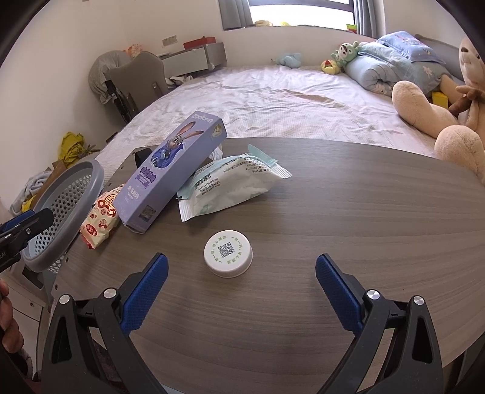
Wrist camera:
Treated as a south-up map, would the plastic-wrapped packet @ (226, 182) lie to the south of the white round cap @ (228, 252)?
Yes.
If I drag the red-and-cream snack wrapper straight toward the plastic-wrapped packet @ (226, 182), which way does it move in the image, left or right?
Right.
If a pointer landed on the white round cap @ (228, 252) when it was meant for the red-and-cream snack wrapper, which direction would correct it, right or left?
Left.
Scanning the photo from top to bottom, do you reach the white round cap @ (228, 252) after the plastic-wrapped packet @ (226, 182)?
Yes.
